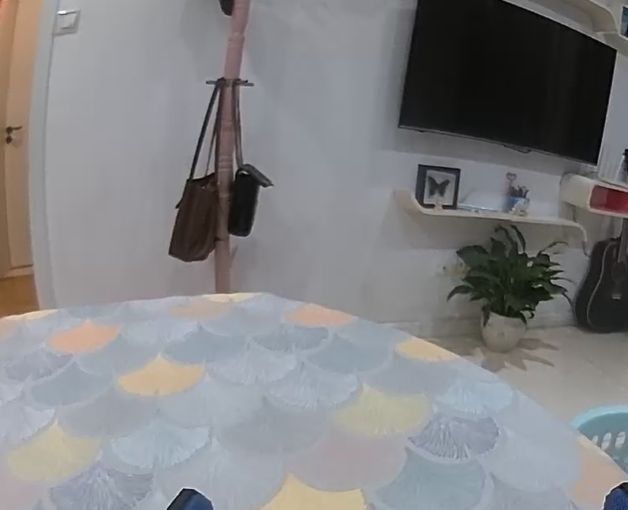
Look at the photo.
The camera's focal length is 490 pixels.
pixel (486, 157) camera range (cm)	196.7
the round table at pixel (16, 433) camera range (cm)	23.8
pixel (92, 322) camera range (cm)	37.6
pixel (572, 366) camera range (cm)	189.4
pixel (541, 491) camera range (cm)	20.4
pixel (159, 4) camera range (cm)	147.2
